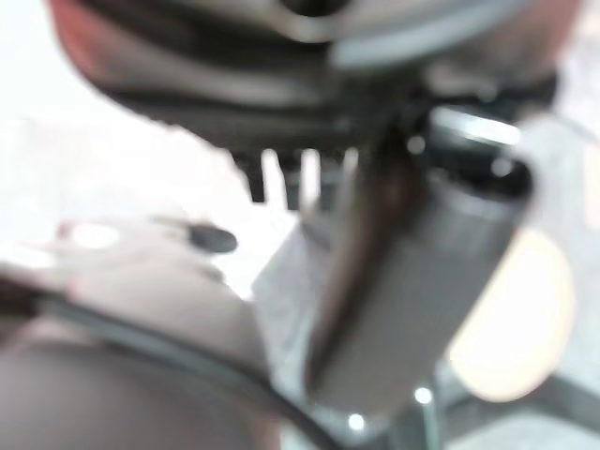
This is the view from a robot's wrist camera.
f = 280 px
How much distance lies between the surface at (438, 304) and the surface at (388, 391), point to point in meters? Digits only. 0.044
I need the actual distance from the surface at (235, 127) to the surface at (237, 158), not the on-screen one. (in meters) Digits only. 0.065
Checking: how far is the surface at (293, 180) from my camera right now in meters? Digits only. 0.152
